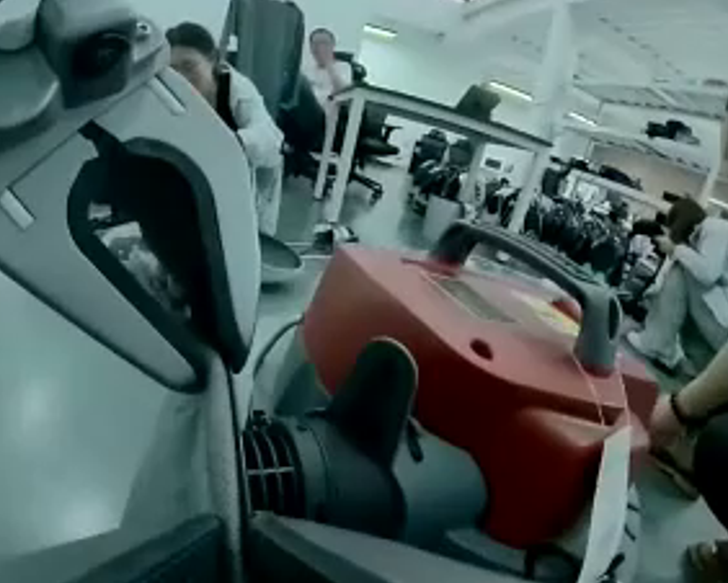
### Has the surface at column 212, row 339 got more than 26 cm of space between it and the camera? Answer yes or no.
no

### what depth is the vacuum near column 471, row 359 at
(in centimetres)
17.0

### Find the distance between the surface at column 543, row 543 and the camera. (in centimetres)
17.0

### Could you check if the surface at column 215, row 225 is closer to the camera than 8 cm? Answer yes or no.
no

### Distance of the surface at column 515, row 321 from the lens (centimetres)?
23.5

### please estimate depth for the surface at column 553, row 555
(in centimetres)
17.0

